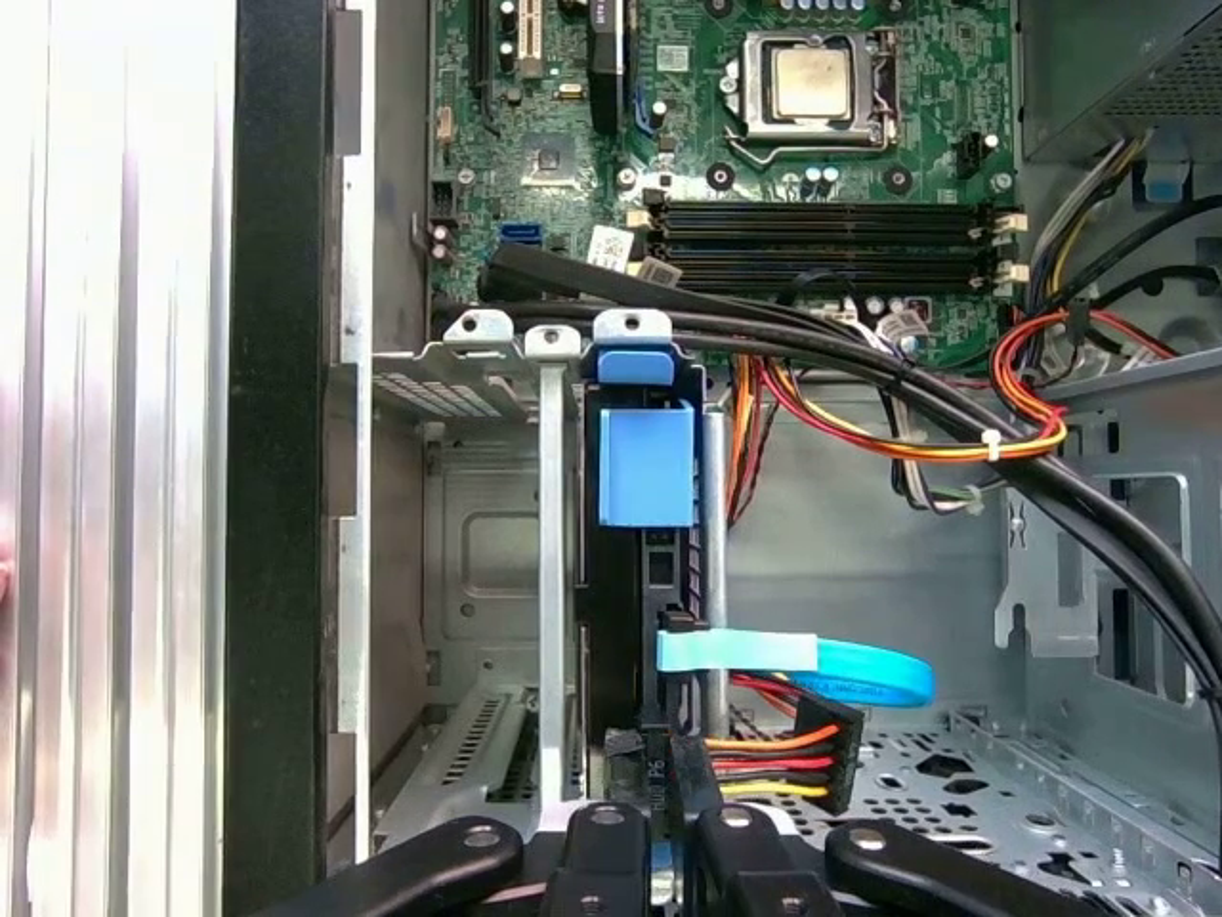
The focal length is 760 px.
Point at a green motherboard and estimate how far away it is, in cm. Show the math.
Pixel: (951, 42)
Edge pixels: (432, 149), (1012, 149)
Apparent size = 1012 - 432 = 580 px
Physical size ~ 24.3 cm
Distance = focal length * physical size / apparent size = 760 * 24.3 / 580 = 31.8 cm
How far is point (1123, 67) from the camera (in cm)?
26.4
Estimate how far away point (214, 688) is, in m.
0.317
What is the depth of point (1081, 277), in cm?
29.9
